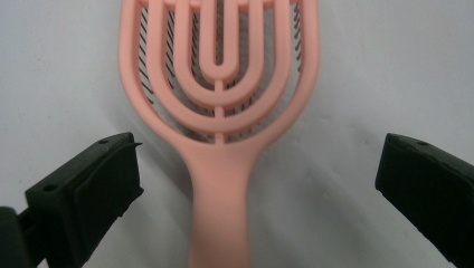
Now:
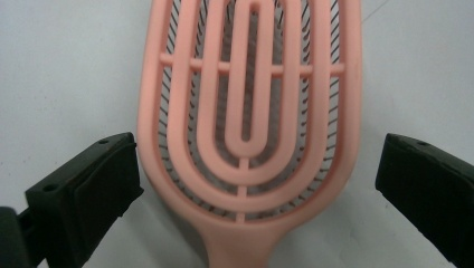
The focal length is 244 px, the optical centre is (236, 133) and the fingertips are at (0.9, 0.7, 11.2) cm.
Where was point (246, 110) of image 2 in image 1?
[218, 41]
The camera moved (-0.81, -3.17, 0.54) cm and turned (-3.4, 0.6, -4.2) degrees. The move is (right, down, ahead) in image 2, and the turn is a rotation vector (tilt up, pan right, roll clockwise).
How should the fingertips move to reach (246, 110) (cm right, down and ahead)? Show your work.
In image 1: (218, 41)
Lens distortion: small
Corrected for the turn = (218, 41) rotated by (3.4, -0.6, 4.2) degrees = (222, 23)
Disparity in y = 23 - 110 = -87 px
Pixels from centre = 23 - 133 = -110 px
Depth = (focal length * move down - pixels from centre * move ahead) / disparity = (244 * (-3.17) - (-110) * 0.54) / (-87) = (-773.48 - (-59.4)) / (-87) = -714.08 / (-87) = 8.2 cm
Right of the camera = (x - centre x) * depth / focal length = (246 - 236) * 8.2 / 244 = 0.3 cm
Down from the camera = (y - centre y) * depth / focal length = (110 - 133) * 8.2 / 244 = -0.8 cm
From the fingertips = (right, down, depth) - fingertips = (0.3, -0.8, 8.2) - (0.9, 0.7, 11.2) = (-0.6, -1.5, -3.0) cm
If I closed now, would that point be between the fingertips? no
